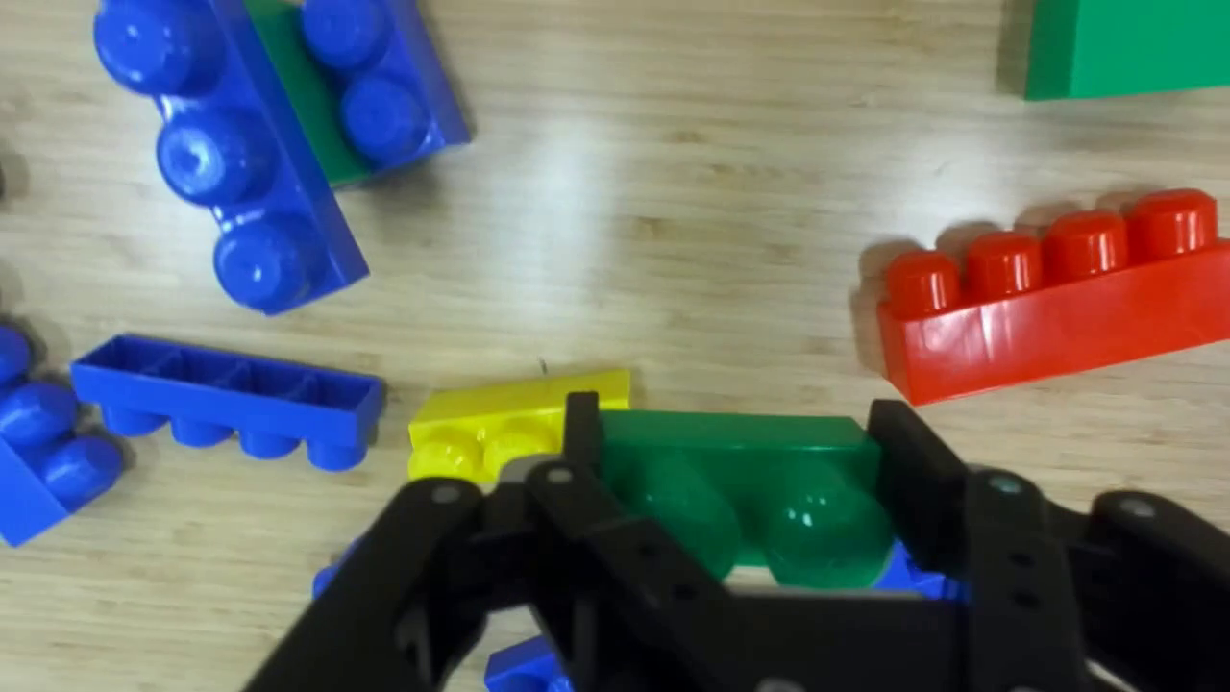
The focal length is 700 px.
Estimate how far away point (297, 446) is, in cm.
33.0
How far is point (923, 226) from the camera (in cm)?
29.7
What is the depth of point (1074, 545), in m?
0.12
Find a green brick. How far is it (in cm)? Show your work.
Pixel: (739, 452)
Edges: (746, 566), (751, 415)
Size in the image = sqrt((751 - 746)^2 + (566 - 415)^2) = 151 px
Physical size ≈ 3.2 cm
Depth = focal length * physical size / size in the image = 700 * 3.2 / 151 = 14.8 cm
